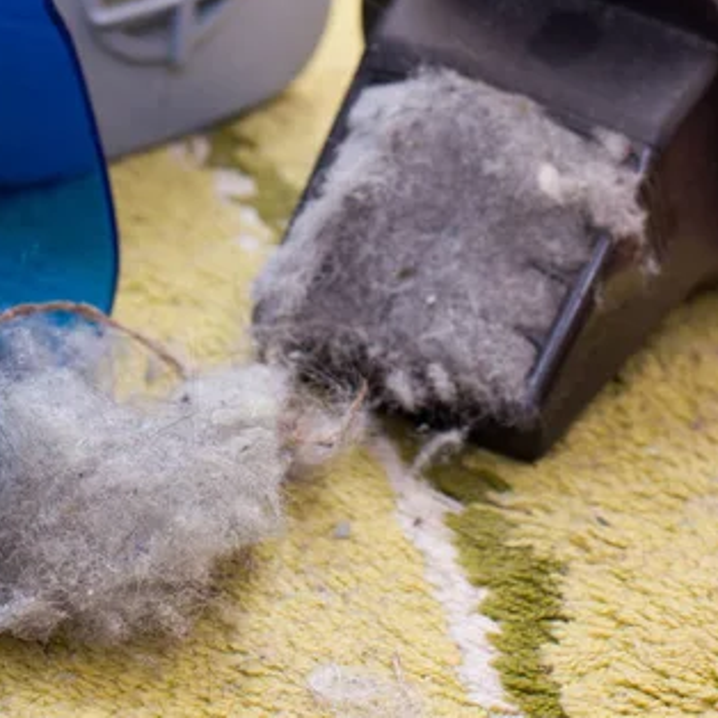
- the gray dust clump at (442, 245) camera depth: 53.9 centimetres.
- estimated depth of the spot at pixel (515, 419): 52.4 centimetres.
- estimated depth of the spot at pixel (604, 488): 53.2 centimetres.
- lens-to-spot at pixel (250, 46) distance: 63.0 centimetres.
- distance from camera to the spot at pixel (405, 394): 52.9 centimetres.
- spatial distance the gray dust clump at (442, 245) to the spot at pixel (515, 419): 3.7 centimetres.
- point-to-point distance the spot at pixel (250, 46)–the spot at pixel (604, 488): 14.7 centimetres.
